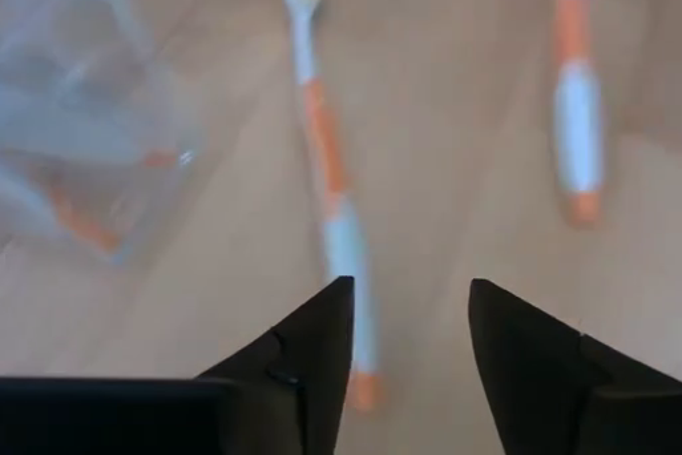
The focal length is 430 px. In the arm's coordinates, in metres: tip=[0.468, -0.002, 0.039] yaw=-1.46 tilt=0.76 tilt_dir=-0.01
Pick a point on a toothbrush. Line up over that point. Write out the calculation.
Toothbrush: pixel (364, 394)
Going straight down, the gripper lands at: (387, 324)
Gap right in the image ≈ -0.008 m
Gap up in the image ≈ -0.022 m
Image right, in the arm's axes = (cos(yaw), sin(yaw)) = (cos(-1.46), sin(-1.46)) = (0.111, -0.994)
Image up, in the arm's axes = (-sin(yaw), cos(yaw)) = (0.994, 0.111)
Move = gap right × image right + gap up × image up = -0.008 × (0.111, -0.994) + (-0.022) × (0.994, 0.111) = (-0.023, 0.006) m
Goal = tip + move = (0.468, -0.002) + (-0.023, 0.006) = (0.445, 0.004) m
Distance to move = √((-0.023)² + 0.006²) = 0.024 m
Lined up to begin with (within 0.02 m)? 0.024 ≥ 0.02, so no
